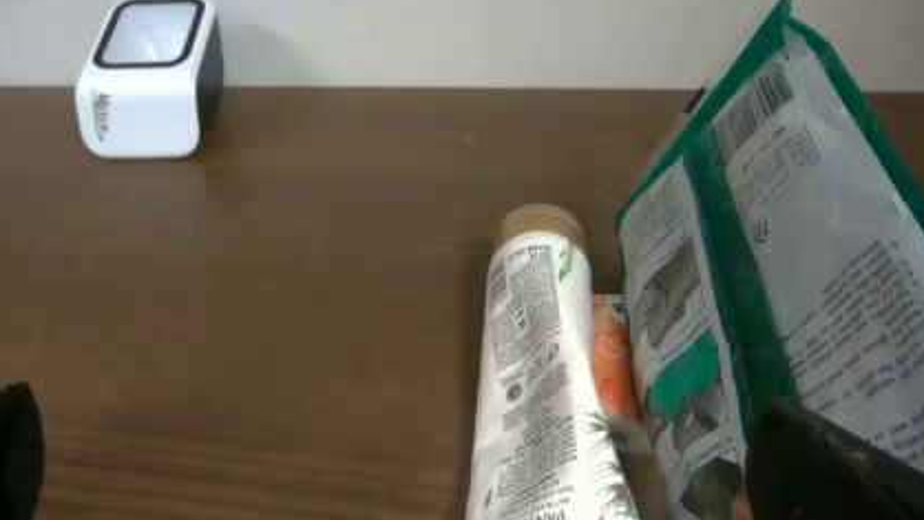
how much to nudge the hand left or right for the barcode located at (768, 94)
right by 0.148 metres
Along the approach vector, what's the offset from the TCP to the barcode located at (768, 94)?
0.188 metres
